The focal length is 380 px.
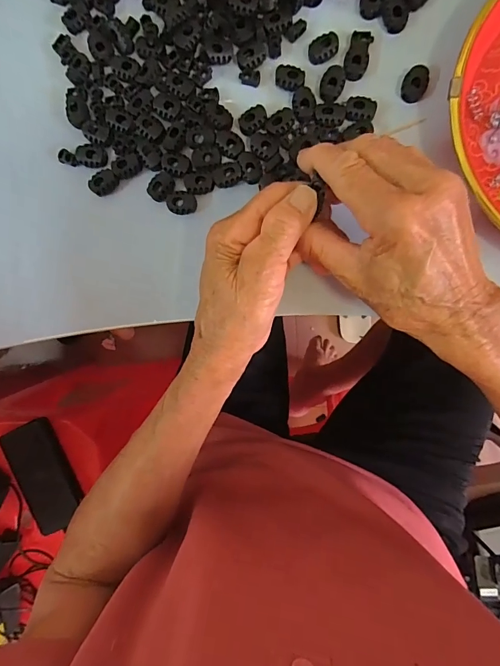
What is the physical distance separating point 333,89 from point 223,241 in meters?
0.148

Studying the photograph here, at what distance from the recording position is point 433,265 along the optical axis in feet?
0.625

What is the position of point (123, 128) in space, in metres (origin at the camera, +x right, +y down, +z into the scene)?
(-0.095, -0.154, 0.286)

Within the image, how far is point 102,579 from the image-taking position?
0.268 metres

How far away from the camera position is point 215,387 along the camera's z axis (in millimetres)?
247

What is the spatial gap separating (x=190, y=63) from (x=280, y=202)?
0.153 meters

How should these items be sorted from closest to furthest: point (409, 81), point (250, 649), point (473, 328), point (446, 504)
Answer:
point (250, 649), point (473, 328), point (409, 81), point (446, 504)

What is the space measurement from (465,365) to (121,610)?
0.788 feet

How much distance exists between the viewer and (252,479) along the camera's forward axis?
344 mm

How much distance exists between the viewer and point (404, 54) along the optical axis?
0.894ft

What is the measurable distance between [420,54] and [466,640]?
1.199ft

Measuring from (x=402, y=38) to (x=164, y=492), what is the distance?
368mm

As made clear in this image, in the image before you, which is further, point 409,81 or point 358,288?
point 409,81

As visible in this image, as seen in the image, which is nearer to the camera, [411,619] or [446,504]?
[411,619]

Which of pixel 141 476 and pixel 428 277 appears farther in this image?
pixel 141 476

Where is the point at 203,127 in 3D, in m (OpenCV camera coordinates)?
(-0.034, -0.151, 0.281)

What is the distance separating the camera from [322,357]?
823 millimetres

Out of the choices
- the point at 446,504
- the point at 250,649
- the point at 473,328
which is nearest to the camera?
the point at 250,649

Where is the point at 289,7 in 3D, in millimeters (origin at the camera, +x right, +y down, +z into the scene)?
(28, -232, 272)

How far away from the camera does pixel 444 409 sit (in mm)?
404

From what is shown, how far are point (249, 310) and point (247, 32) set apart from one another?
212 mm

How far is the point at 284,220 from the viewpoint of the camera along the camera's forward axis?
21.3 centimetres

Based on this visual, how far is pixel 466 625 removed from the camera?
20.9cm
